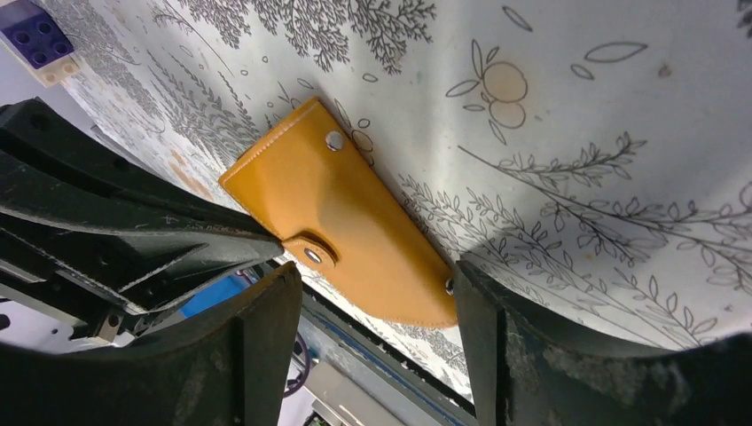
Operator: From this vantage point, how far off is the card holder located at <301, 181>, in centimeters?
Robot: 14.6 centimeters, roughly.
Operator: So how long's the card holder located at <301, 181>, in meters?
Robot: It comes to about 0.107 meters.
